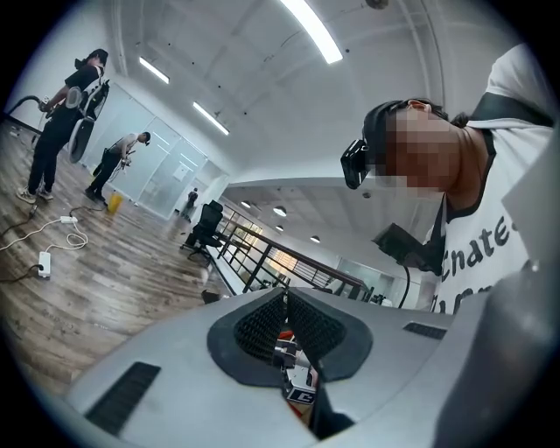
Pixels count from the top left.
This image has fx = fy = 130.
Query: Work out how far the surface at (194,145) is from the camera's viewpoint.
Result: 336.3 centimeters
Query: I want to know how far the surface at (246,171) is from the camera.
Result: 405.0 centimeters
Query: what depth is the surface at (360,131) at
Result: 186.5 centimeters
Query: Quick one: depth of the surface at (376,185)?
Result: 144.1 centimeters
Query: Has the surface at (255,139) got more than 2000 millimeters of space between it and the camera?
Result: yes
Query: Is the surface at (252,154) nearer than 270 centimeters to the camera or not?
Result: no
